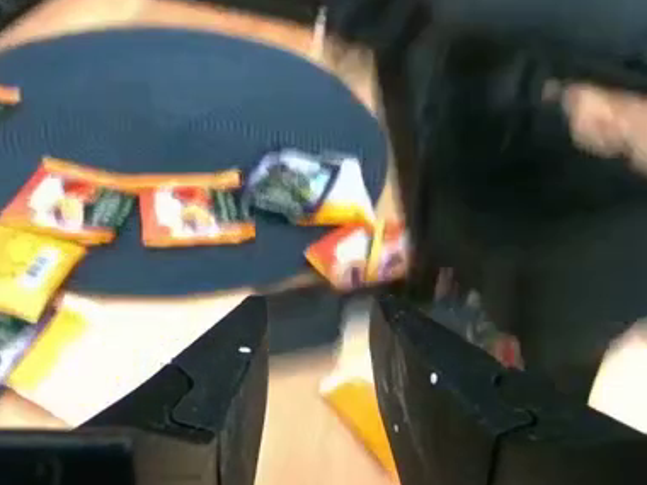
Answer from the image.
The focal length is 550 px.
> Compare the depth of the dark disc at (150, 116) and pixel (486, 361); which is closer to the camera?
Pixel (486, 361)
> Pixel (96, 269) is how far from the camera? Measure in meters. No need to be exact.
~0.33 m
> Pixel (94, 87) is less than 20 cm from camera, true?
No
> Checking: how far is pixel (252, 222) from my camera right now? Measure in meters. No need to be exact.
~0.39 m
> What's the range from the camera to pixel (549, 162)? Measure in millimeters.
~159 mm
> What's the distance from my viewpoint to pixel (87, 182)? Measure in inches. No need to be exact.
~15 in
